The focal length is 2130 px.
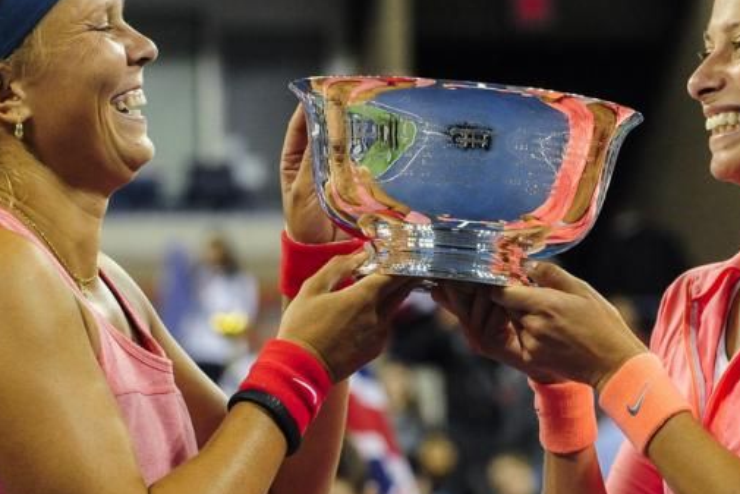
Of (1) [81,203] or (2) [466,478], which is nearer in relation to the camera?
(1) [81,203]

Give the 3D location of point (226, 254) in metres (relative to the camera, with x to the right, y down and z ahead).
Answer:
(-0.88, 0.04, 13.01)

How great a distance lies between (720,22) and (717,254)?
1653 centimetres

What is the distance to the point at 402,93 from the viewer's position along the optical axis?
90.7 inches

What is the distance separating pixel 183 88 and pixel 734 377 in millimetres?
17199

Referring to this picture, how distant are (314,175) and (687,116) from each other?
17076 millimetres

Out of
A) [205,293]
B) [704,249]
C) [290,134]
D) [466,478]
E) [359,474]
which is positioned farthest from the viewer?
[704,249]

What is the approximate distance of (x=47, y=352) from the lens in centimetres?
215

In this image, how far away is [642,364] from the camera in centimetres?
225

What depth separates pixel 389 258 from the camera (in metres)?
2.36

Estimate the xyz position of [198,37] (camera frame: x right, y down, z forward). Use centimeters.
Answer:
(-154, -189, 1916)

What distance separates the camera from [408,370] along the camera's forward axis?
40.4ft

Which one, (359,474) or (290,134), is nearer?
(290,134)

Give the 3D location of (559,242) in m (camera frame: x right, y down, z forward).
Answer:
(0.21, 0.00, 2.38)

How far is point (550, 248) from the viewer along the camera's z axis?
7.90ft

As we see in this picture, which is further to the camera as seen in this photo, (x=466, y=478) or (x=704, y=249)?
(x=704, y=249)

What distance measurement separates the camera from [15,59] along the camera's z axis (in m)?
2.32

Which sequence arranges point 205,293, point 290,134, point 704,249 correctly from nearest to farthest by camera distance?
point 290,134 → point 205,293 → point 704,249

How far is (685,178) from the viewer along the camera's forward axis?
19171mm

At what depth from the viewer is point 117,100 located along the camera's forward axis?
7.73 ft

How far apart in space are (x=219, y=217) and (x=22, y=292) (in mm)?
14487

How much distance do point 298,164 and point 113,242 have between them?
13.6m

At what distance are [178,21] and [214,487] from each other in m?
17.1
